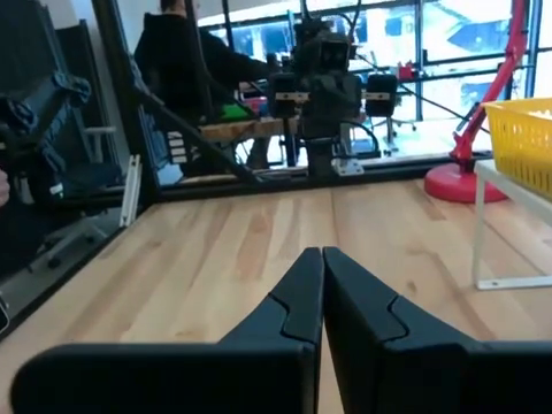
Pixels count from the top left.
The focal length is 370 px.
The camera is separated from the spot at pixel (51, 307) by 0.465 m.
The camera is separated from the spot at pixel (278, 175) by 0.794 m.
The camera is separated from the spot at pixel (366, 87) by 0.545 m.
The camera is separated from the spot at pixel (485, 66) by 3.356 m.
The camera is separated from the spot at pixel (155, 215) by 0.731 m.
